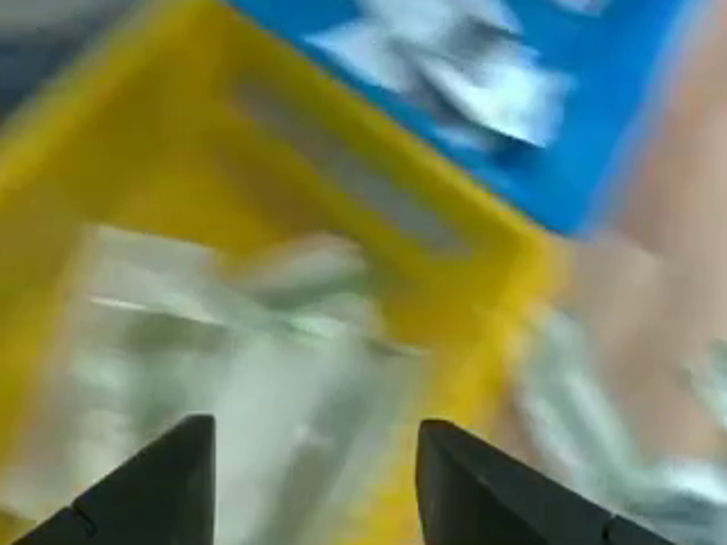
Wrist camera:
The gripper backs away from the yellow bin at <196, 139> by moving to the right.
Gripper direction (vertical, image) to get away from the yellow bin at <196, 139>: down.
